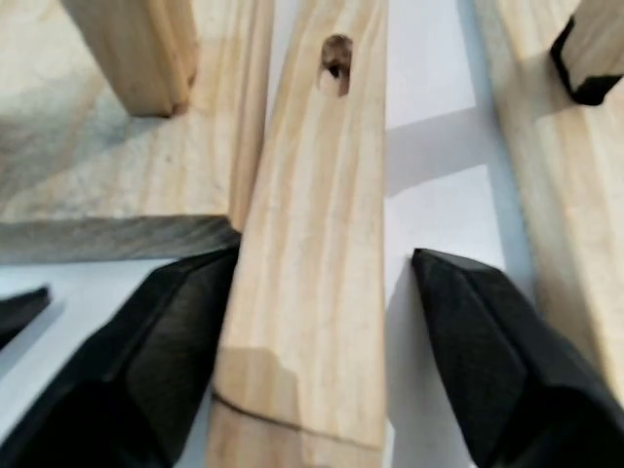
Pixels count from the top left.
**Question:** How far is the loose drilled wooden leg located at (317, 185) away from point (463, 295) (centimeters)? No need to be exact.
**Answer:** about 5 cm

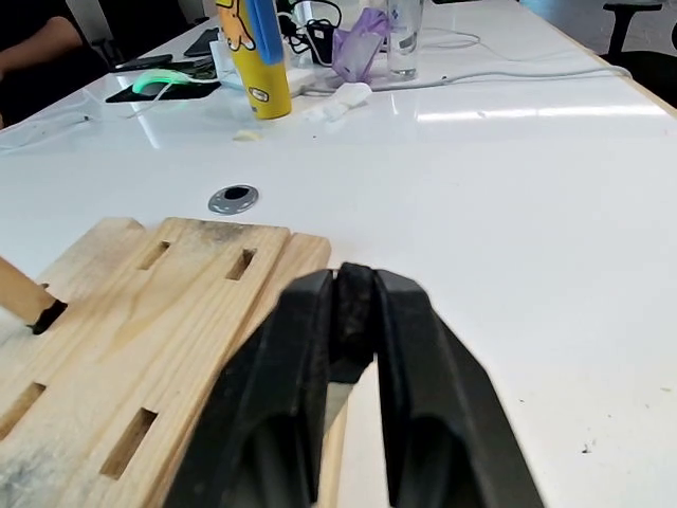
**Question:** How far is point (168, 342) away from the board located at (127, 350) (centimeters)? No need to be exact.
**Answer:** about 3 cm

